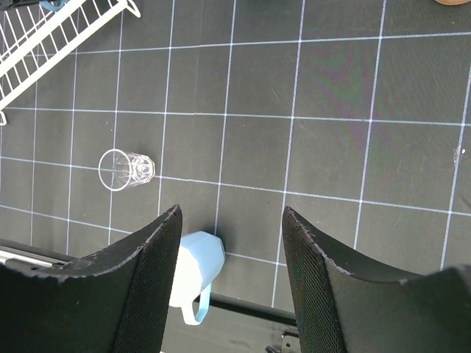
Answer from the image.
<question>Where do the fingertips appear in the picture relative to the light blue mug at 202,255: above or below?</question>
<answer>above</answer>
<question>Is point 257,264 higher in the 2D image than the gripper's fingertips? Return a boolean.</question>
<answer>false</answer>
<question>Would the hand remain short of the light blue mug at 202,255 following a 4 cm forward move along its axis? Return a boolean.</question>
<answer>true</answer>
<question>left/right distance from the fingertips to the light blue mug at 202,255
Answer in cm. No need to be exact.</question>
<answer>4 cm to the left</answer>
